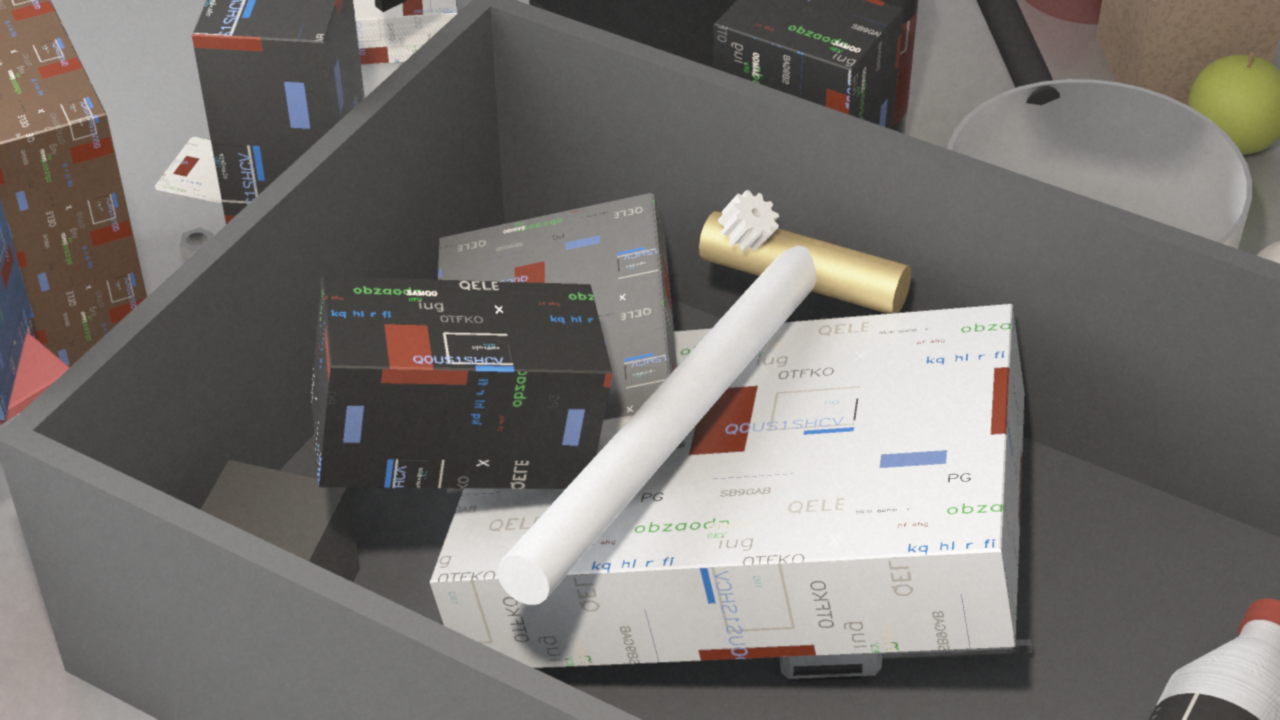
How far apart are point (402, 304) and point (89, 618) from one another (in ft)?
0.725

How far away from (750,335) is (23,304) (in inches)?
13.77

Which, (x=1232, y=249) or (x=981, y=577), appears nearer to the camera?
(x=981, y=577)

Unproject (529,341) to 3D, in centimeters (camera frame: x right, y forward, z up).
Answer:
(-5.0, 99.1, 0.8)

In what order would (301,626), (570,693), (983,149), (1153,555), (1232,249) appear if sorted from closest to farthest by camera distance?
(570,693), (301,626), (1232,249), (1153,555), (983,149)

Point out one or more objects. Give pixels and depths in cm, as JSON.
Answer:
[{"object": "gear", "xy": [748, 221], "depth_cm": 113.3}, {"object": "hammer", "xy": [695, 390], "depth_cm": 103.5}]

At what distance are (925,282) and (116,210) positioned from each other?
1.397 feet

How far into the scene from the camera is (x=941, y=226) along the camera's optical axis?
114.4cm

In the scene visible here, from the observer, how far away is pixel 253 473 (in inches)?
43.56

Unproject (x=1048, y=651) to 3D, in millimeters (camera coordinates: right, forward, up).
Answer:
(205, 1104, -147)

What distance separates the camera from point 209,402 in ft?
3.636

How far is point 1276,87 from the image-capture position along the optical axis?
1351mm

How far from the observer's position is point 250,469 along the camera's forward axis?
1108mm

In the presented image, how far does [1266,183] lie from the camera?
4.490ft

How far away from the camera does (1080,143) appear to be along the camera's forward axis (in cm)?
131.8

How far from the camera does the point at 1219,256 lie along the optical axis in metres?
1.065

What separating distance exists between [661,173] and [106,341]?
1.129 feet

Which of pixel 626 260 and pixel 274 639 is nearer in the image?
pixel 274 639
